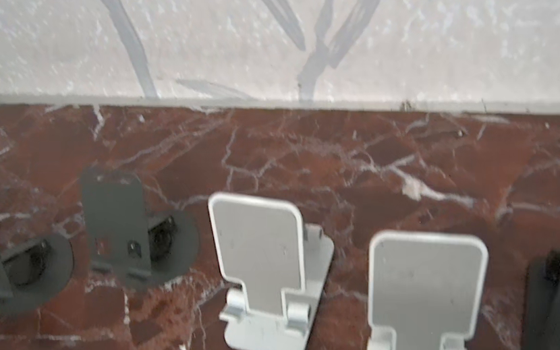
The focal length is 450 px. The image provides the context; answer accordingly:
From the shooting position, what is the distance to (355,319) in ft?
1.13

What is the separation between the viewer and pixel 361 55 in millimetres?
512

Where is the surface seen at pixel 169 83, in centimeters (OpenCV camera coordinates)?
(-13.5, -9.9, 60.3)

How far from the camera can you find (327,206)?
1.400 ft

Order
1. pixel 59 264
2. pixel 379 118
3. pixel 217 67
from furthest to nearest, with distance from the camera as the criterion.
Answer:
pixel 217 67 > pixel 379 118 > pixel 59 264

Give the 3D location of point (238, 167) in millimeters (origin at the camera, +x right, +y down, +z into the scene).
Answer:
(-42, -4, 482)

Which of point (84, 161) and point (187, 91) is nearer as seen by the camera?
point (84, 161)

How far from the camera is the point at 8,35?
0.62 meters

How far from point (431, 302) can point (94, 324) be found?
286 mm

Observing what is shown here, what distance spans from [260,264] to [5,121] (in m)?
0.46

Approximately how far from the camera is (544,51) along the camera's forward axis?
0.46 m

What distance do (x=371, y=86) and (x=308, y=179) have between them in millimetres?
144

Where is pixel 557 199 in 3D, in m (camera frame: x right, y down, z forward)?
(0.240, 0.020, 0.383)

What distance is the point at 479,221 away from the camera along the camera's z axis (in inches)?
15.08

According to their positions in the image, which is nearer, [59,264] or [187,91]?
[59,264]

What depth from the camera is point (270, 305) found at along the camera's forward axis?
1.093ft

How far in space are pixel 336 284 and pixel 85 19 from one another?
1.372 feet

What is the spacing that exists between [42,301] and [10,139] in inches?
9.92

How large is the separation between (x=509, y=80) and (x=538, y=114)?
0.166 ft

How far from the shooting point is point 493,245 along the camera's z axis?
14.34 inches

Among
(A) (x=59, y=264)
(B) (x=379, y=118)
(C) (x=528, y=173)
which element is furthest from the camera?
(B) (x=379, y=118)

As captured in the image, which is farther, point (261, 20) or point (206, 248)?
point (261, 20)

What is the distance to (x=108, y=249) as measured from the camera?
395 mm
